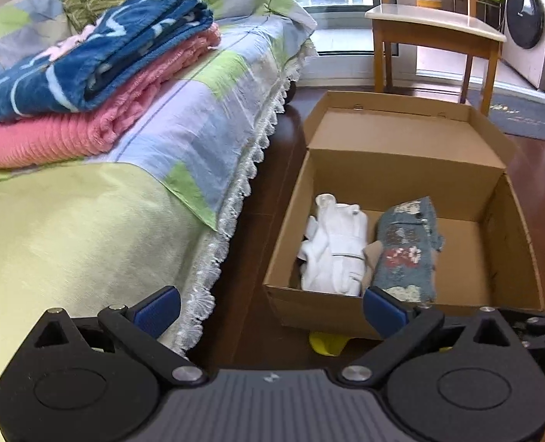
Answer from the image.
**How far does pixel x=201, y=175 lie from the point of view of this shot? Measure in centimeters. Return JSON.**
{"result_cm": 41.5}

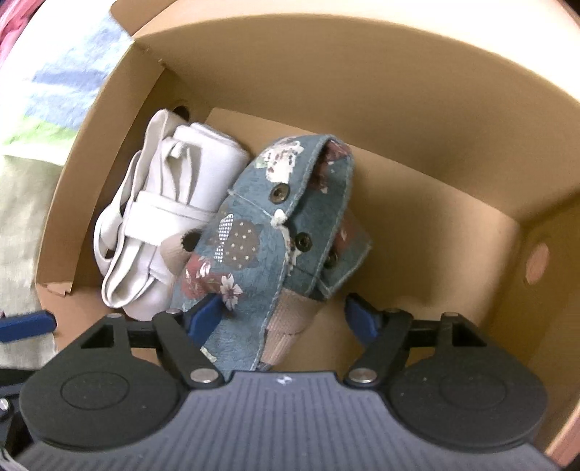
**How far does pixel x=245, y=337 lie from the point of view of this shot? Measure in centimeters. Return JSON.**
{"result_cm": 12.6}

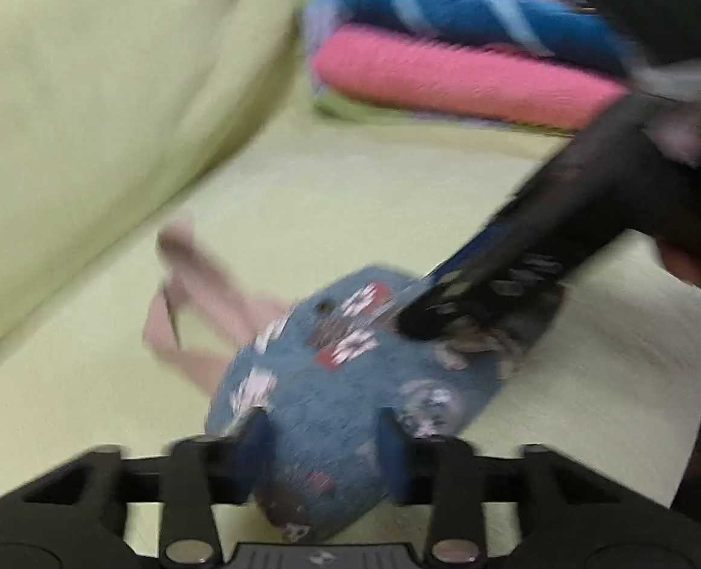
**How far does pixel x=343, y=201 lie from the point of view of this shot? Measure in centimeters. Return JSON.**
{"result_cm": 45.8}

